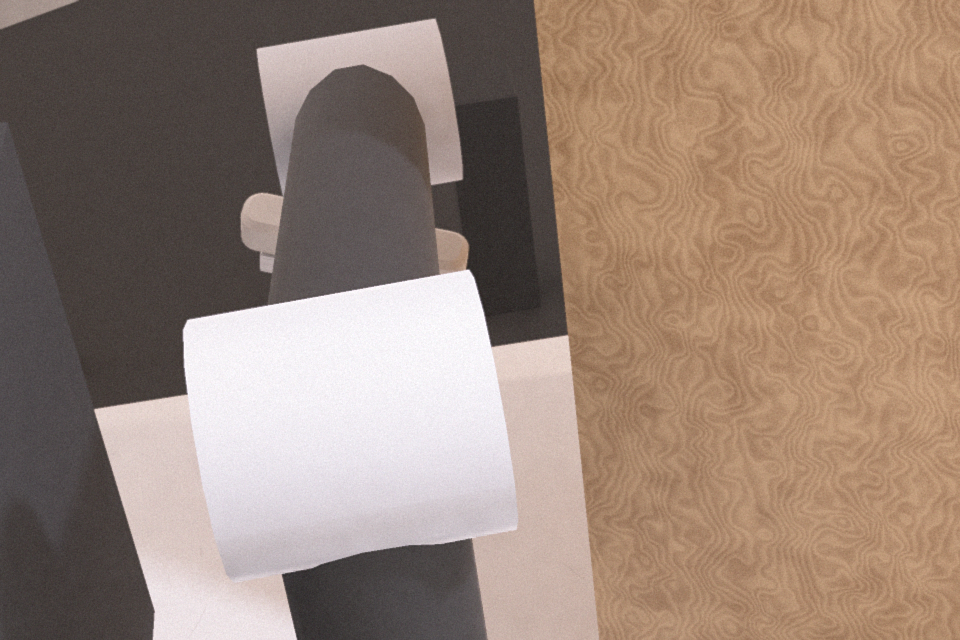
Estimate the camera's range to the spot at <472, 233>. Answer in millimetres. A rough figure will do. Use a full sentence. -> From the lens, the spot at <472, 233> is about 3028mm away.
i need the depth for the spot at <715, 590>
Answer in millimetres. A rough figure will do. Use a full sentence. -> The estimated depth of the spot at <715, 590> from the camera is 1009mm.
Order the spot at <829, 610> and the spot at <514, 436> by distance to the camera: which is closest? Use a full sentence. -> Comparing the spot at <829, 610> and the spot at <514, 436>, the smaller distance from the camera belongs to the spot at <829, 610>.
